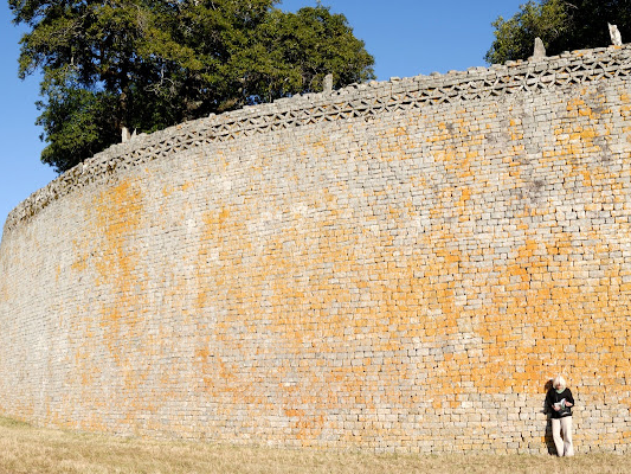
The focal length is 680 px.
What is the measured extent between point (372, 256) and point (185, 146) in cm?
522

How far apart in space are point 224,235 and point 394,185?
12.0 ft

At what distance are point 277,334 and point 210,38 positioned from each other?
1497 centimetres

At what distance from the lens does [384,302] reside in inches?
465

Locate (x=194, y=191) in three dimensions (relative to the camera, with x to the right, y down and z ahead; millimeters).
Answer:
(-2553, -964, 14285)

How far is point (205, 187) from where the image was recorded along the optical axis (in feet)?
46.5

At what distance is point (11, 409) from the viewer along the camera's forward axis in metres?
18.1

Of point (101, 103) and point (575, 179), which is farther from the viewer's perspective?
point (101, 103)

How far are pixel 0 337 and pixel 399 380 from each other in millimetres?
14238

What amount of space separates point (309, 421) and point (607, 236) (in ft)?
19.3

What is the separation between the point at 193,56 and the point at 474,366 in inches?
639

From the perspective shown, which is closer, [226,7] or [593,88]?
[593,88]

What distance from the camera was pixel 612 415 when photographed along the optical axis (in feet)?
33.7

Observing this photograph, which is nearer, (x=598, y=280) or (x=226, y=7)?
(x=598, y=280)

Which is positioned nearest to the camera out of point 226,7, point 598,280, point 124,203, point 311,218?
point 598,280

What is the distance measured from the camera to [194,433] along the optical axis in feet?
41.7

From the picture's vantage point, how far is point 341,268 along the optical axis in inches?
483

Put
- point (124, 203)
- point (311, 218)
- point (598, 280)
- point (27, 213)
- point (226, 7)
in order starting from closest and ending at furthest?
point (598, 280)
point (311, 218)
point (124, 203)
point (27, 213)
point (226, 7)

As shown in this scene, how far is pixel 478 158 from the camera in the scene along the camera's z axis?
11909mm

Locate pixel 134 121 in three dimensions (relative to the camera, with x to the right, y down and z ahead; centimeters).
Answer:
(-680, -433, 2536)

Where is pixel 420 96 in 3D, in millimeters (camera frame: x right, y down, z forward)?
(1961, -2611, 12554)

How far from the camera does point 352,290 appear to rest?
12.1 m

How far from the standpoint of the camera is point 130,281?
14.8m
